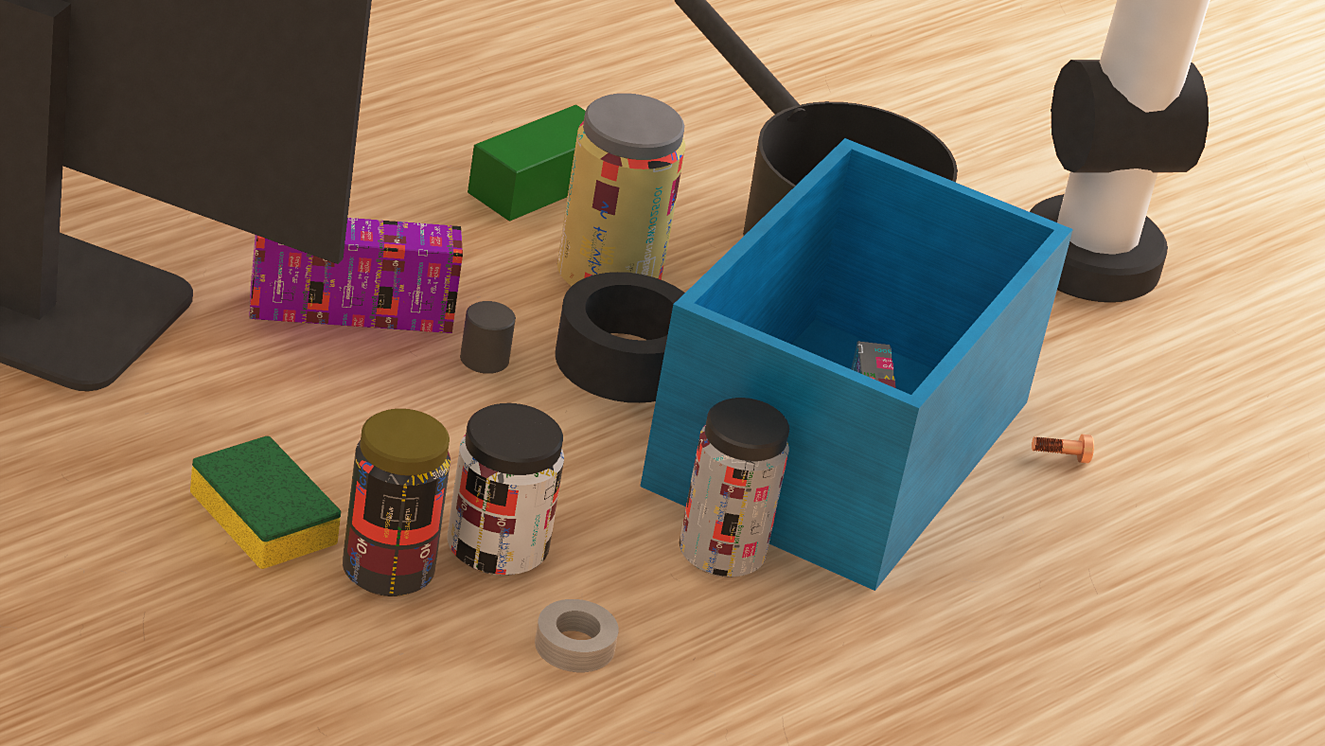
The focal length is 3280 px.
Between the jar seen at (x=397, y=502) and the surface at (x=617, y=248), the one lying at greater depth is the surface at (x=617, y=248).
In this image, the depth of the surface at (x=407, y=648) is roughly 2.3 meters.
The camera sees the surface at (x=527, y=321) at a depth of 2.7 meters.
Relative to the camera, the surface at (x=1039, y=197) is deeper than the surface at (x=49, y=54) by 0.5 meters.
The direct distance between the surface at (x=407, y=648) and the jar seen at (x=397, y=502) works out to 0.1 meters.
Taking depth into account, the surface at (x=527, y=321) and the surface at (x=1039, y=197) are 0.5 meters apart.
The surface at (x=49, y=54) and the surface at (x=125, y=699) are 0.5 meters apart.
